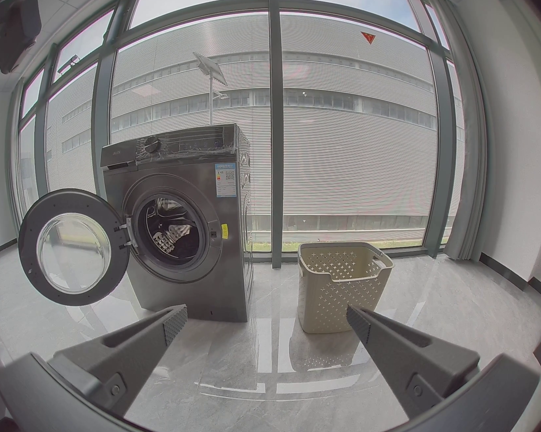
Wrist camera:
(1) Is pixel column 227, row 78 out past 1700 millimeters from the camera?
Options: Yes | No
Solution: No
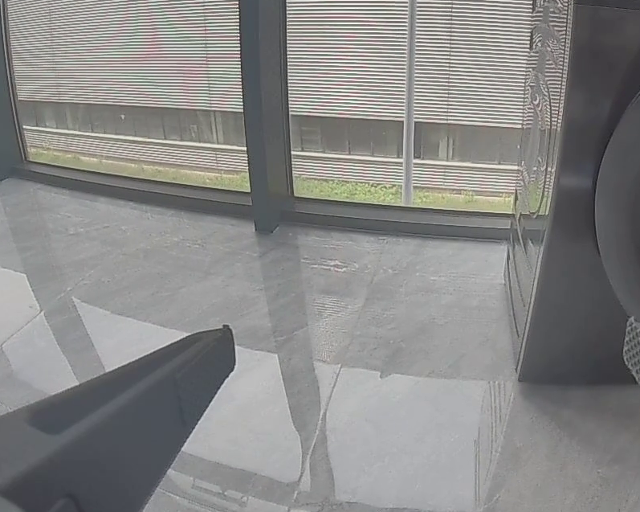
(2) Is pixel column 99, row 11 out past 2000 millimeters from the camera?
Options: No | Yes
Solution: No
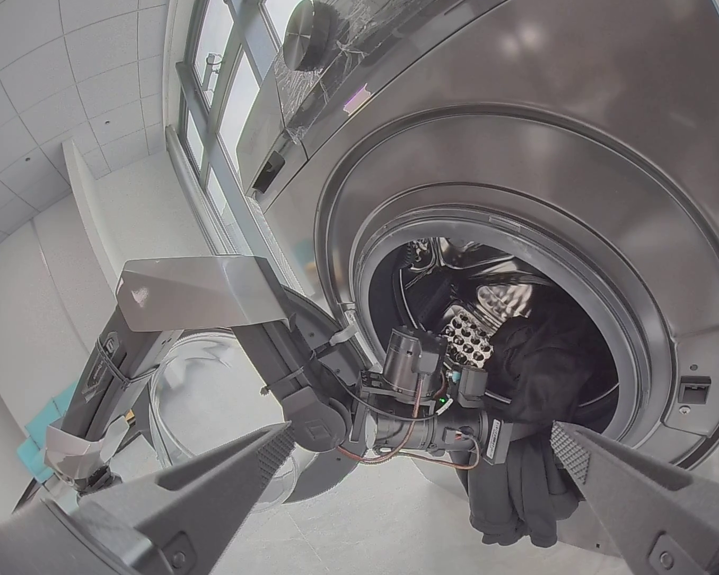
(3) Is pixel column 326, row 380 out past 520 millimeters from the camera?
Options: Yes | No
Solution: No
